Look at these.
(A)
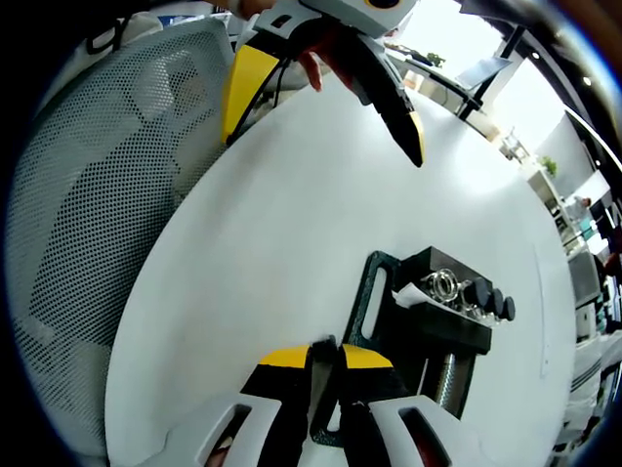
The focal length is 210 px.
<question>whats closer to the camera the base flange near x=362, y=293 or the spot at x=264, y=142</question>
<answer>the base flange near x=362, y=293</answer>
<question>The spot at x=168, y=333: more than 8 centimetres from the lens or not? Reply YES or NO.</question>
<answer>YES</answer>
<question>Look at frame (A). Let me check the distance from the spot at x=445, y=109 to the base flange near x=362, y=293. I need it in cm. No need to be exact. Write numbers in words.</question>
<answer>seventy-one centimetres</answer>
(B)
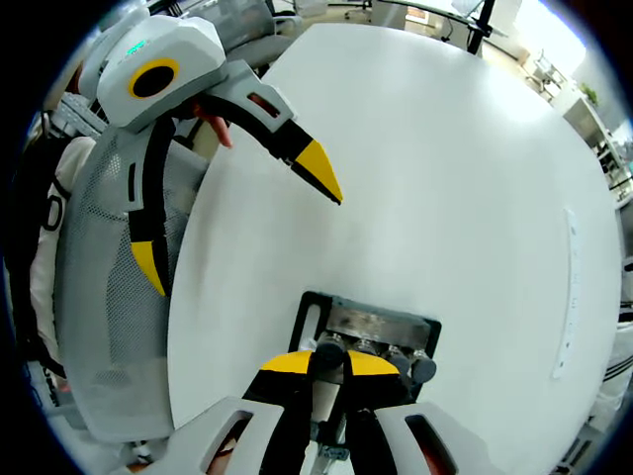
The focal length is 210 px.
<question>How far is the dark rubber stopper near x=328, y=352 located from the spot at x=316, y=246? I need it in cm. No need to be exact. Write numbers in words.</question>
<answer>eleven centimetres</answer>
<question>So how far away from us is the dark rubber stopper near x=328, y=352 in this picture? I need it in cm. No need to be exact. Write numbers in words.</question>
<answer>twelve centimetres</answer>
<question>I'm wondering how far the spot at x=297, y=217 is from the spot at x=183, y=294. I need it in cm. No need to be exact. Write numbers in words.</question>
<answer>sixteen centimetres</answer>
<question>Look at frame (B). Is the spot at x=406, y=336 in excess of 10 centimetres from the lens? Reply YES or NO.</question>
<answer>YES</answer>
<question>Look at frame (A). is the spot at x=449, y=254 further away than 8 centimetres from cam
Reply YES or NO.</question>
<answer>YES</answer>
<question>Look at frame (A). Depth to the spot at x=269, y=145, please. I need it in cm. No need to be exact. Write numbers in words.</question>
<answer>twenty-one centimetres</answer>
